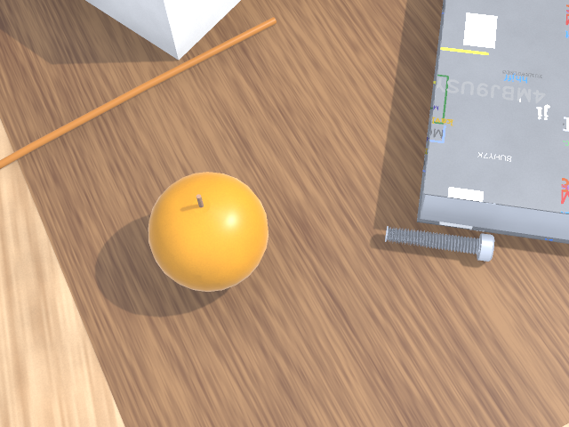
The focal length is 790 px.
- quick q: the spot at pixel (x=480, y=269) under 0.9 m from the cam? Return JSON.
- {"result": true}
- Please tell me the depth of the bolt at pixel (x=445, y=242) as seen from the camera. In m, please. Return JSON.
- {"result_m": 0.450}
- Compute the depth of the spot at pixel (x=518, y=329) in camera coordinates. In m, please. Return JSON.
- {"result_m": 0.436}
- Find the depth of the spot at pixel (x=522, y=205). In m, please. Return JSON.
- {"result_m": 0.432}
- Tell me how far it is between the spot at pixel (x=518, y=329) and the bolt at pixel (x=445, y=242). In m, please. Return JSON.
- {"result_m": 0.062}
- Distance of the spot at pixel (x=432, y=220) from the lens? In m, please. Return JSON.
- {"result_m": 0.467}
- Report the point-to-point distance between the spot at pixel (x=522, y=205) and the spot at pixel (x=480, y=269). In m, please. Return JSON.
- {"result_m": 0.046}
